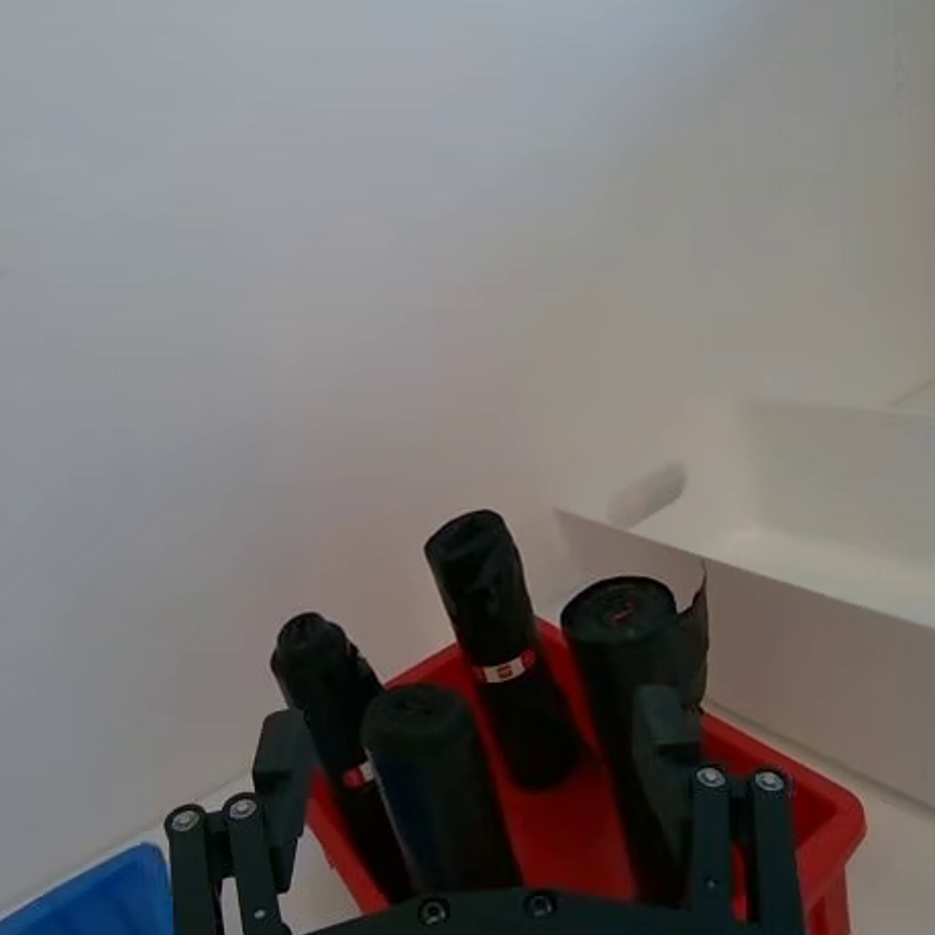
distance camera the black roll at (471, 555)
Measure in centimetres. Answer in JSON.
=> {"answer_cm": 39.1}
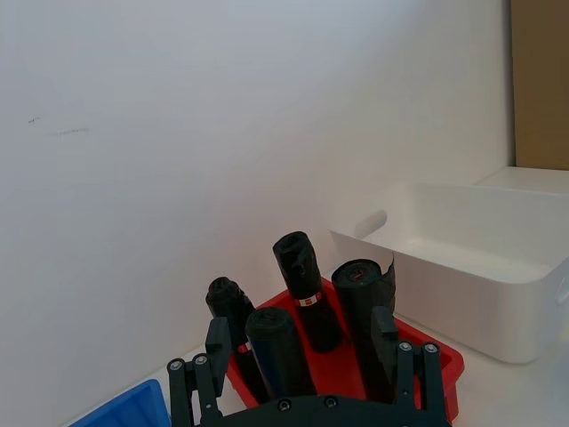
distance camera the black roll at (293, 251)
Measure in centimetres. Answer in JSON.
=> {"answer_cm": 39.3}
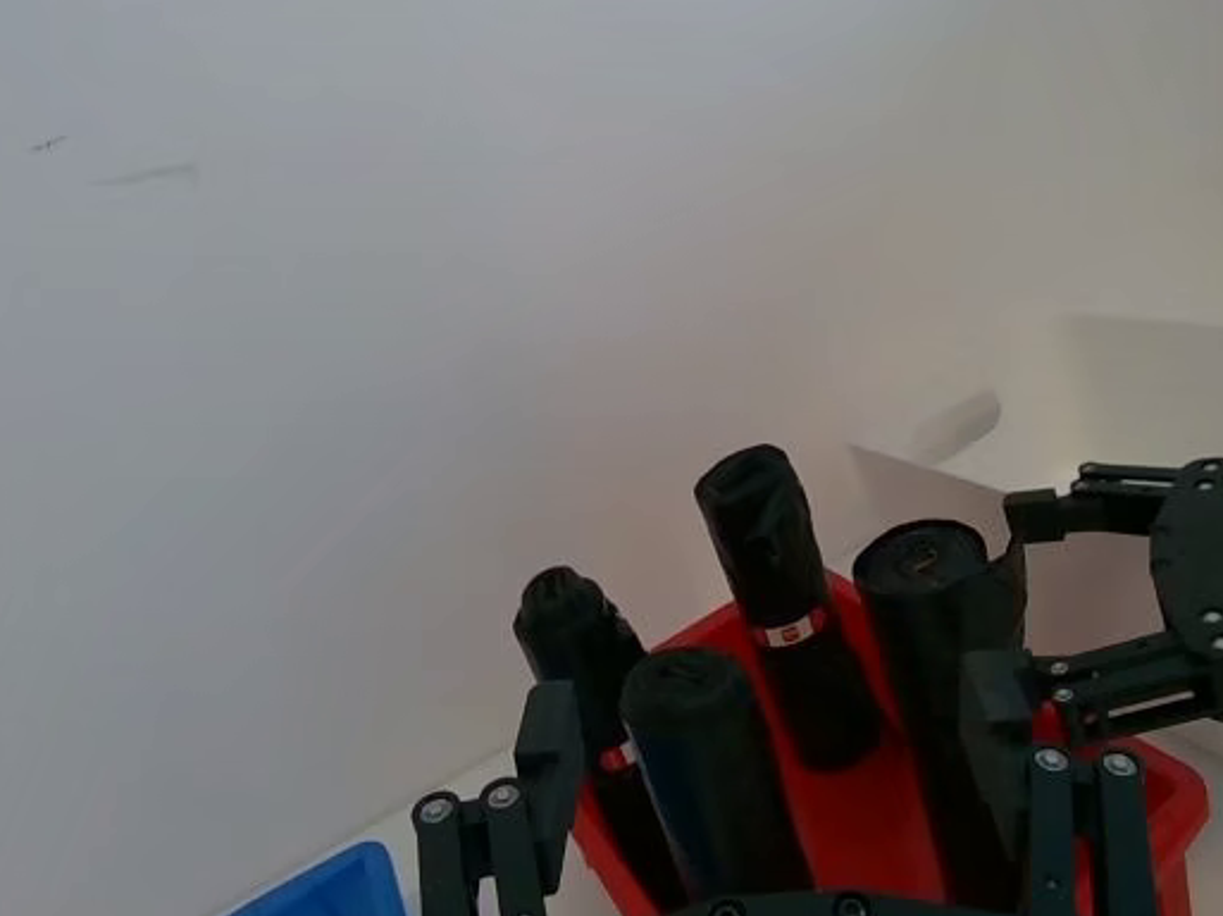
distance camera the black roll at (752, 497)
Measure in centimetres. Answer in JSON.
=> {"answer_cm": 39.2}
